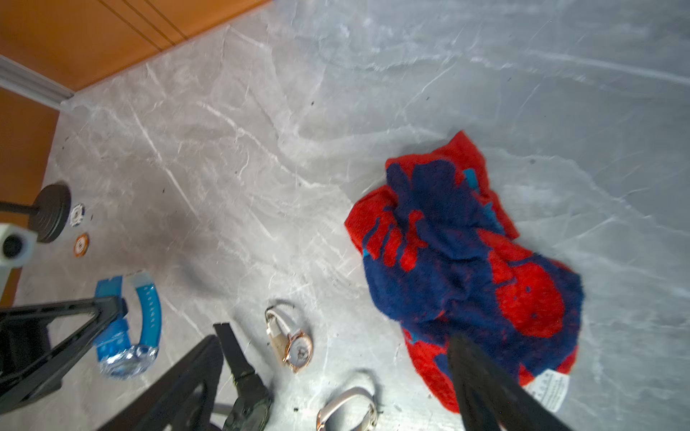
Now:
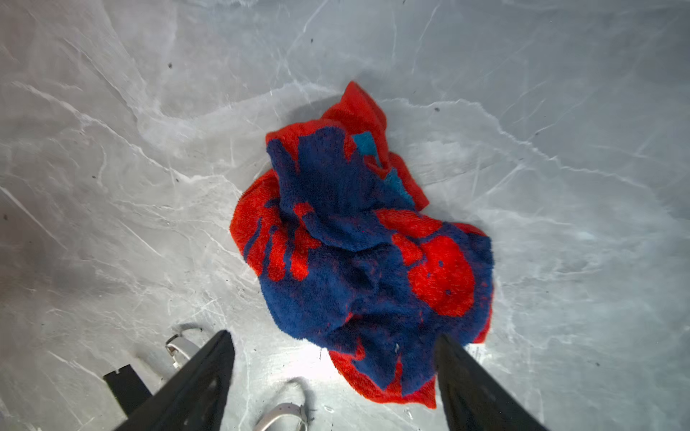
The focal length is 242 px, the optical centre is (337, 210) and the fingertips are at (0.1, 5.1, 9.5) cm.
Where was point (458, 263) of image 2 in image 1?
[547, 290]
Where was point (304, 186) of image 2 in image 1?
[418, 200]
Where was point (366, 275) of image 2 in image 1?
[460, 281]
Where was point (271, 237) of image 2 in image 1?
[389, 231]
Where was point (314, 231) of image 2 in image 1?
[424, 234]
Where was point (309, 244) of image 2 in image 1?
[418, 243]
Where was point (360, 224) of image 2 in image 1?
[462, 236]
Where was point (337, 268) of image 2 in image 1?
[440, 267]
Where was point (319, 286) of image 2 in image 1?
[421, 279]
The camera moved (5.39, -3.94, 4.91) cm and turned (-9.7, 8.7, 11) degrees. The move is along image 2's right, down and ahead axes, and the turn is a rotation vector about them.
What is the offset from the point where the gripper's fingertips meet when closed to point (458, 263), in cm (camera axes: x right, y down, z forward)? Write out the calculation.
Same point in image 1: (547, 290)
Lens distortion: small
Corrected for the turn = (547, 290) rotated by (9.7, -8.7, -11) degrees = (492, 208)
Parallax in y = 208 − 263 = -55 px
Pixels from centre = 208 − 210 = -2 px
Depth = (focal length × move down − pixels from centre × move ahead) ÷ parallax = (242 × (-3.94) − (-2) × 4.91) ÷ (-55) = (-953.48 − (-9.82)) ÷ (-55) = -943.66 ÷ (-55) = 17.2 cm
Right of the camera ≈ 8.7 cm
Down from the camera ≈ 3.5 cm
Offset = (right, down, depth) − fingertips = (8.7, 3.5, 17.2) − (0.1, 5.1, 9.5) = (8.6, -1.6, 7.7) cm
Between the fingers? no
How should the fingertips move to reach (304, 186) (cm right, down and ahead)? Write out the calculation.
Same point in image 1: (418, 200)
Lens distortion: small
Corrected for the turn = (418, 200) rotated by (9.7, -8.7, -11) degrees = (373, 148)
Parallax in x = 373 − 304 = 69 px
Pixels from centre = 373 − 337 = 36 px
Depth = (focal length × move right − pixels from centre × move ahead) ÷ parallax = (242 × 5.39 − 36 × 4.91) ÷ 69 = (1304.38 − 176.76) ÷ 69 = 1127.62 ÷ 69 = 16.3 cm
Right of the camera = (x − centre x) × depth ÷ focal length = (304 − 337) × 16.3 ÷ 242 = -2.2 cm
Down from the camera = (y − centre y) × depth ÷ focal length = (186 − 210) × 16.3 ÷ 242 = -1.6 cm
Offset = (right, down, depth) − fingertips = (-2.2, -1.6, 16.3) − (0.1, 5.1, 9.5) = (-2.3, -6.7, 6.8) cm
Between the fingers? no
